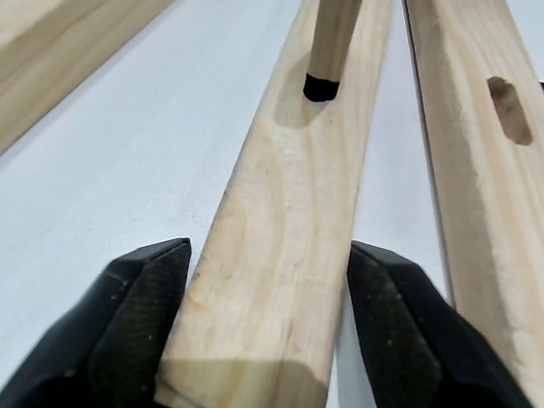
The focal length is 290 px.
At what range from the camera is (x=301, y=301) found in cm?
7.4

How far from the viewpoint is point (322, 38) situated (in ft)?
0.29

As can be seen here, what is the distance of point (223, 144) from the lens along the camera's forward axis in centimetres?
12.5

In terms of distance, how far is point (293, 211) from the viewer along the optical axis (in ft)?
0.28

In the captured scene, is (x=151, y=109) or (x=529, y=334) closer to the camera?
(x=529, y=334)

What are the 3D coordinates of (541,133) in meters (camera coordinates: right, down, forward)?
(0.098, -0.026, 0.109)

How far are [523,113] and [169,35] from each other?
0.16 meters

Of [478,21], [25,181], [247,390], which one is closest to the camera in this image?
[247,390]

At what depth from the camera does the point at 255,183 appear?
0.09 meters

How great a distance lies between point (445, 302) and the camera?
62 millimetres

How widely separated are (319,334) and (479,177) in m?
0.07

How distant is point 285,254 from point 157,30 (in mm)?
147

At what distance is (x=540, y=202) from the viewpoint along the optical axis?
0.09 m

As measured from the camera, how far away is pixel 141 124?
0.13 metres

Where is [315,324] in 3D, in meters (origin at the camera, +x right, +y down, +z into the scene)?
(0.011, 0.030, 0.071)

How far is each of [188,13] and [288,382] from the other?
0.616ft

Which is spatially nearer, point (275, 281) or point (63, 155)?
point (275, 281)

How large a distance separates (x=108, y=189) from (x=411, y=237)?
115 millimetres

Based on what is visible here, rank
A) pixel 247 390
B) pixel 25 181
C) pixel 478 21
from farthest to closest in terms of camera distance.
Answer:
pixel 478 21, pixel 25 181, pixel 247 390

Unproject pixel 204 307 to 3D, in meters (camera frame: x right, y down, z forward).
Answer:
(-0.017, 0.026, 0.072)

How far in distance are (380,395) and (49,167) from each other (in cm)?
13.8

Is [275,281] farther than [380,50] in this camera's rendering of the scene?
No

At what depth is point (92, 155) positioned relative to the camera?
0.12m
